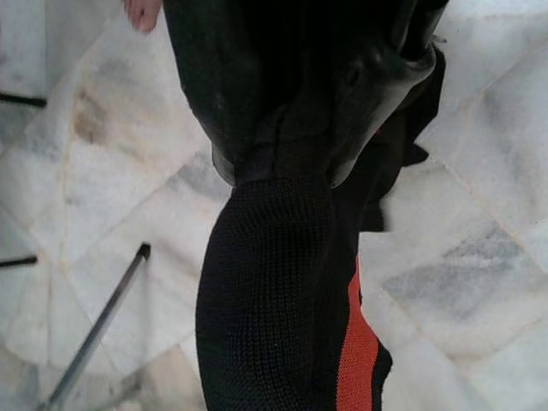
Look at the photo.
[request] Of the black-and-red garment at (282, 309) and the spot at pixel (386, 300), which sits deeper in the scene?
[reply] The spot at pixel (386, 300) is farther.
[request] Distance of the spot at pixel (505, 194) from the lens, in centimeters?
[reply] Roughly 58.9 centimeters.
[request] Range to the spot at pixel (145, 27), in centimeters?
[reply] Close to 64.5 centimeters.
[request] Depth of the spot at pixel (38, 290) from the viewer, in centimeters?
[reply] The depth is 89.4 centimeters.
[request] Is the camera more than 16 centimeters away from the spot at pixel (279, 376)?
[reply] No.
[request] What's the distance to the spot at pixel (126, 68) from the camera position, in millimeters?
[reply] The camera is 690 millimeters from the spot at pixel (126, 68).
